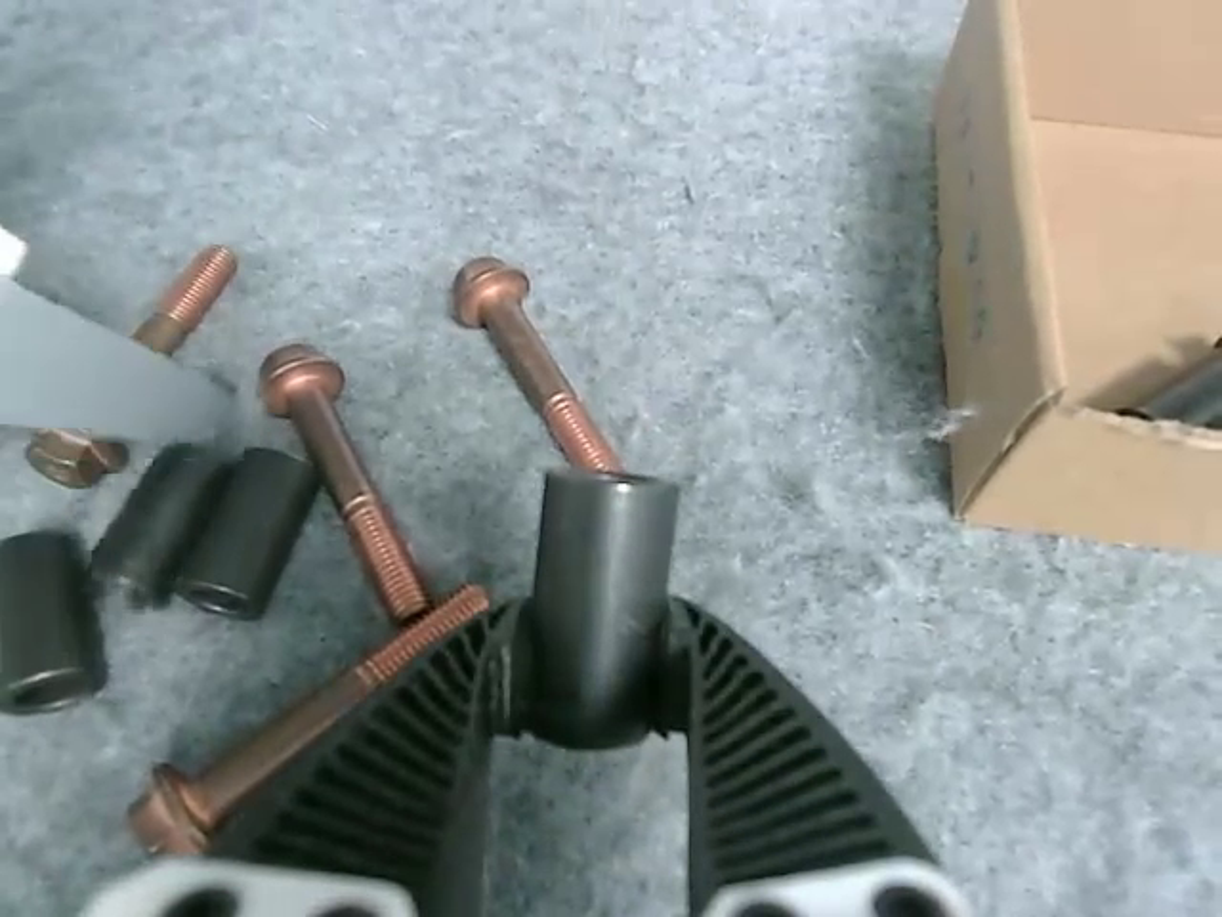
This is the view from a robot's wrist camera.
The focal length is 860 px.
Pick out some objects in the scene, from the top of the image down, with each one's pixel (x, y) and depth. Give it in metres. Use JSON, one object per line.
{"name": "cardboard box", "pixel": [1079, 142], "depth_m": 0.269}
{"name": "copper flange bolt", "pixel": [487, 293], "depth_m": 0.218}
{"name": "copper flange bolt", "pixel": [298, 383], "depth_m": 0.203}
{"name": "copper flange bolt", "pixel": [71, 459], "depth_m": 0.194}
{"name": "copper flange bolt", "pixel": [178, 812], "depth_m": 0.149}

